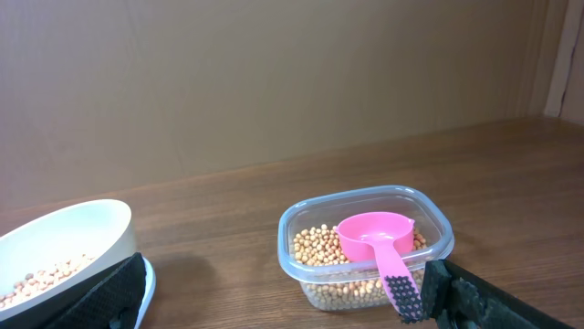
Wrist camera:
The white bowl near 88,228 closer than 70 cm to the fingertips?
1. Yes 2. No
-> 1
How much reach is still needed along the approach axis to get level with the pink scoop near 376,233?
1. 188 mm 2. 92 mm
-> 1
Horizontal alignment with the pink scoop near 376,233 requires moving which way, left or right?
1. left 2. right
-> 2
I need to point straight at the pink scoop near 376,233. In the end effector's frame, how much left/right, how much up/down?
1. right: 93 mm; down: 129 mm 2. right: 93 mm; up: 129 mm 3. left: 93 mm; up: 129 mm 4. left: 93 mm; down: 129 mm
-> 1
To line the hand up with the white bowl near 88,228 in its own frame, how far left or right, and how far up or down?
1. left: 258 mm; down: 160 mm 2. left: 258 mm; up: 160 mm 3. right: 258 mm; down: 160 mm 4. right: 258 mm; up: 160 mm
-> 1
